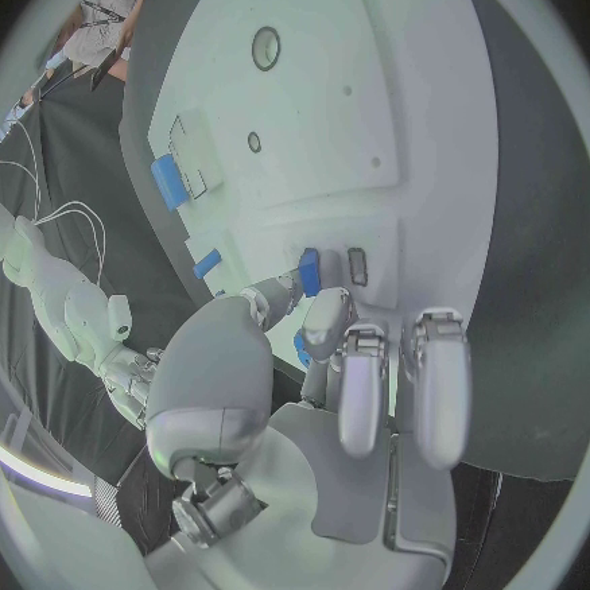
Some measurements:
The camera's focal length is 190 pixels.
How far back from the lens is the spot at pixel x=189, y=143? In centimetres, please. 13.1 cm
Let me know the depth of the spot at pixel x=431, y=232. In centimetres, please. 7.9 cm
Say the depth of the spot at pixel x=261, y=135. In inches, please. 4.0 in
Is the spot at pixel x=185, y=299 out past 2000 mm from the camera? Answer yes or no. no
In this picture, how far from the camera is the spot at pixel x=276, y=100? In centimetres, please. 8.4 cm
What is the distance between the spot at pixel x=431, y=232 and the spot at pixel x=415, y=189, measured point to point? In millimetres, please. 20 mm
